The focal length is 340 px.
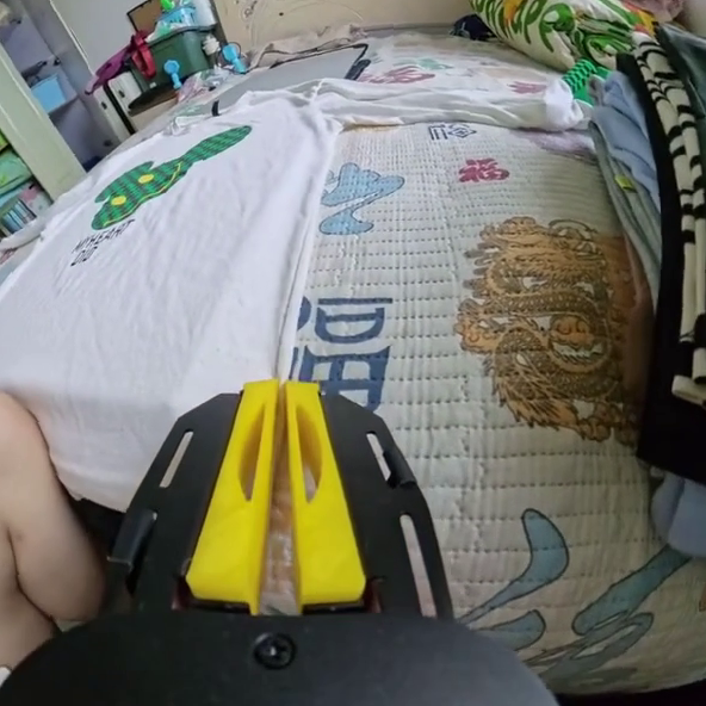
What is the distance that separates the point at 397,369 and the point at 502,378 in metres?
0.075

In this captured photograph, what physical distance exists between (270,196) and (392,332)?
0.257 meters

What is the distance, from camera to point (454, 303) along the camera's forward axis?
27.6 centimetres

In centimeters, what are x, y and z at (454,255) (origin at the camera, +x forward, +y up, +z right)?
(30.9, 9.1, 9.6)

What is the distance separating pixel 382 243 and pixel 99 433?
0.318 metres

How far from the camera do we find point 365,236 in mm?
343

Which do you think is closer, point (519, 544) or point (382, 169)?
point (519, 544)

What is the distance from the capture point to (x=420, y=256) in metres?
0.315

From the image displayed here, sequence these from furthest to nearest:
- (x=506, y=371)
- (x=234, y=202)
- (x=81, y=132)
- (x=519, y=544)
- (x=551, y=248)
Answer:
1. (x=81, y=132)
2. (x=234, y=202)
3. (x=551, y=248)
4. (x=506, y=371)
5. (x=519, y=544)

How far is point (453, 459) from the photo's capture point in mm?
203

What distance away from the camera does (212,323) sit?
27.2 centimetres

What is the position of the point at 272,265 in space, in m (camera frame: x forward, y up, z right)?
(0.320, 0.087, -0.076)

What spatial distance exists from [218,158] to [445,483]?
0.629 metres

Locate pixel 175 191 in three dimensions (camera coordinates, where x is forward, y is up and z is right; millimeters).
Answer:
(483, 282, -281)

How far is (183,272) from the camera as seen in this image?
0.326 meters

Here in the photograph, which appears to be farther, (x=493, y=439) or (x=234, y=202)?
(x=234, y=202)

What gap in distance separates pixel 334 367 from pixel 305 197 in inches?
9.93

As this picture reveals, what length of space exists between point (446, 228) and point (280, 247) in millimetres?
170

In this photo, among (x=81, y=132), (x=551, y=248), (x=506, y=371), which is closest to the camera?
(x=506, y=371)

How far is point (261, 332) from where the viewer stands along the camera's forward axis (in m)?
0.270

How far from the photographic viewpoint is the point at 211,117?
811 millimetres

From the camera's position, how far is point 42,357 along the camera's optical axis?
0.293m

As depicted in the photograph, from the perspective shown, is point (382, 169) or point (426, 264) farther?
point (382, 169)
